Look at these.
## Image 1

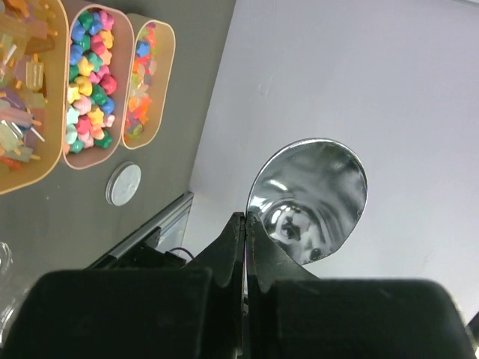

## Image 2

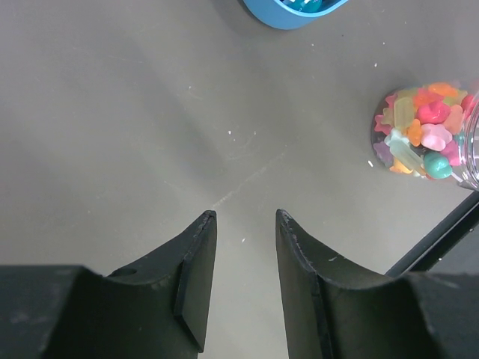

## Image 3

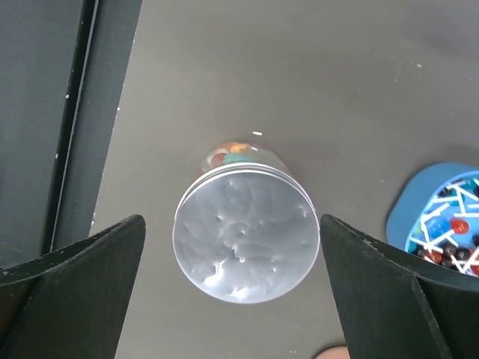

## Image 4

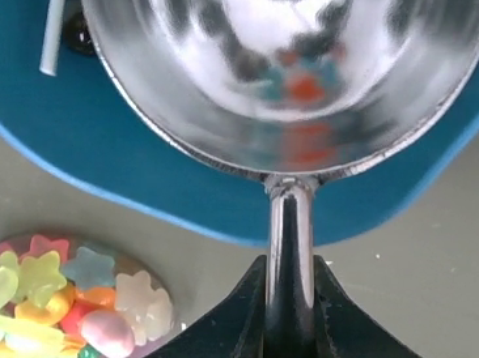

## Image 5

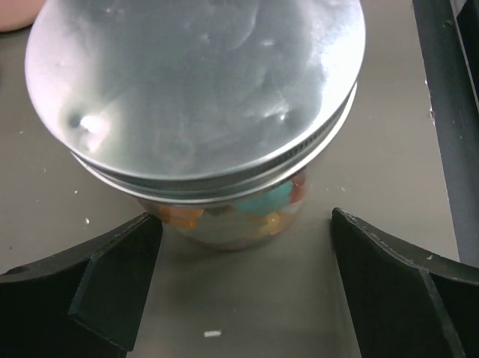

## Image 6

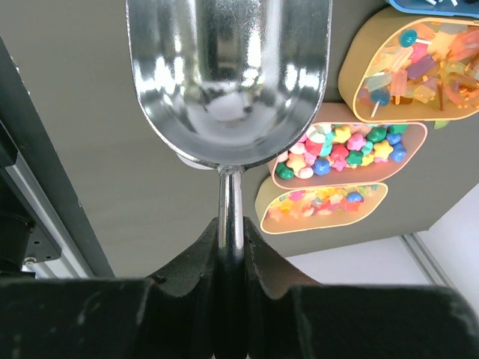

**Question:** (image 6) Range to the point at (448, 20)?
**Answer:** About 9.2 inches.

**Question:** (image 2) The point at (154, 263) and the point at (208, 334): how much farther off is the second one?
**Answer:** Just about 7.1 inches.

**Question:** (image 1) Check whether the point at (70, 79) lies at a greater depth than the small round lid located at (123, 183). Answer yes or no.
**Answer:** no

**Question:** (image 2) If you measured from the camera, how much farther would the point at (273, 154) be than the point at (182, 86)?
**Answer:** Roughly 1.3 inches farther from the camera.

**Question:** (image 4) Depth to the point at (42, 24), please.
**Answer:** I'd estimate 4.9 inches.

